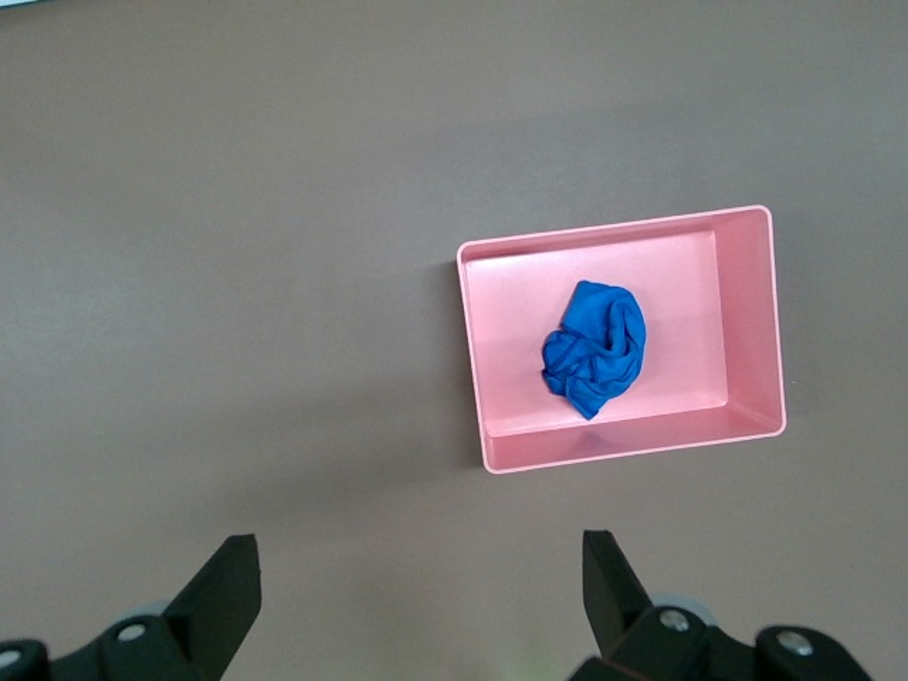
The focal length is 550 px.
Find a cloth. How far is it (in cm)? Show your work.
Location: (593, 355)
Opposite edges: (568, 399), (629, 291)
Span in pixels = sqrt((629 - 568)^2 + (399 - 291)^2) = 124 px
Actual span ≈ 14.2 cm
Depth = focal length * actual span / span in pixels = 550 * 14.2 / 124 = 63.0 cm
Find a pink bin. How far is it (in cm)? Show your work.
Location: (698, 270)
Opposite edges: (471, 359), (777, 321)
Span in pixels = sqrt((777 - 471)^2 + (359 - 321)^2) = 308 px
Actual span ≈ 33.3 cm
Depth = focal length * actual span / span in pixels = 550 * 33.3 / 308 = 59.5 cm
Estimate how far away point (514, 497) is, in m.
0.680
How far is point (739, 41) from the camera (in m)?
0.630
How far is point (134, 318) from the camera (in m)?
0.651
